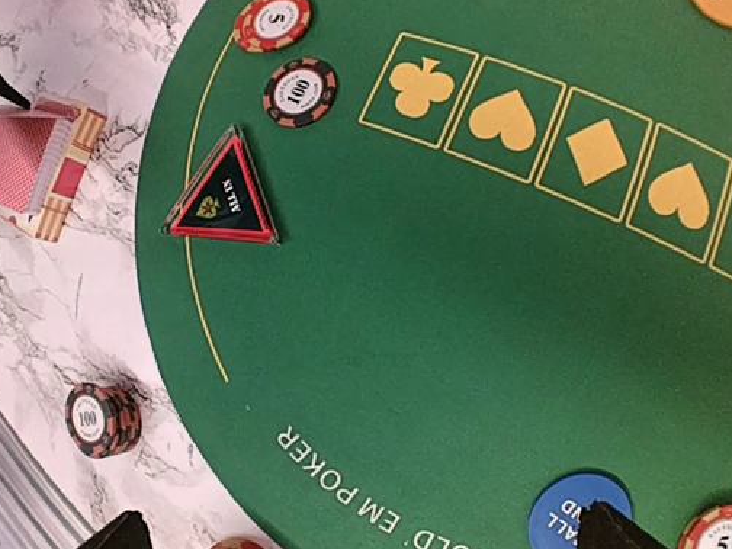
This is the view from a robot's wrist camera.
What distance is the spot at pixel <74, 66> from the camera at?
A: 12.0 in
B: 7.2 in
A
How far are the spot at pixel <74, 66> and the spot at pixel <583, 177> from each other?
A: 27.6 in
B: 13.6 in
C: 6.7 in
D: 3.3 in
B
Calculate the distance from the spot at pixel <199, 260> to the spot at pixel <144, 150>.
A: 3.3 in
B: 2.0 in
A
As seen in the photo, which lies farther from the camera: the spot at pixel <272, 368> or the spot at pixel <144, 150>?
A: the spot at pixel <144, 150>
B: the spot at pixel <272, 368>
A
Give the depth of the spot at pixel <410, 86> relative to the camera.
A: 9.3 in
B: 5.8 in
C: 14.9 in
A
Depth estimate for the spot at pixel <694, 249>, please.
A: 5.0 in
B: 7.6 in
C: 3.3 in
B
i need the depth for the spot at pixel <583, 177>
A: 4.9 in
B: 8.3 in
B
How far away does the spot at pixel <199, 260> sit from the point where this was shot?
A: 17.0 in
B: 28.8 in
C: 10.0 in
C
